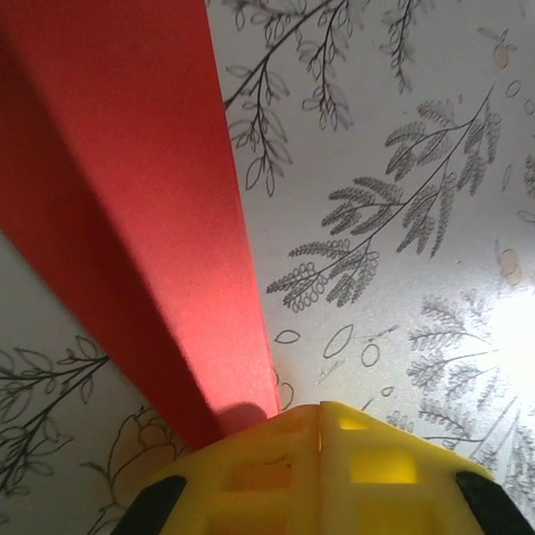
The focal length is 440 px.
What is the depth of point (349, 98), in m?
0.114
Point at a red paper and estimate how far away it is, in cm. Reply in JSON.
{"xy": [91, 144], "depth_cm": 7.7}
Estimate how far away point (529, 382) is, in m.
0.156
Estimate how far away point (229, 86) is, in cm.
9.5
